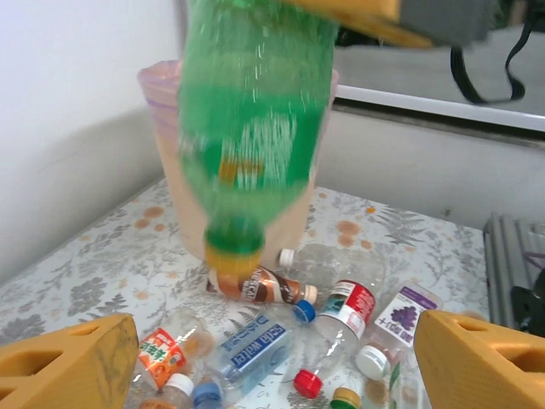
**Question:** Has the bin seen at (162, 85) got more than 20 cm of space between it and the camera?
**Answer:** yep

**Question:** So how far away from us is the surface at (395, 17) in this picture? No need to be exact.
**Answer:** Depth: 9 cm.

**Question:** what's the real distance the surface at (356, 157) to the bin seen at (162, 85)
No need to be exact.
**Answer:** ~59 cm

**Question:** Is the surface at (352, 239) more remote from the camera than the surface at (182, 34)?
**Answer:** nope

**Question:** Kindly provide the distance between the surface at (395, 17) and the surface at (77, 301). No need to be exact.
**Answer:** Straight line: 57 cm.

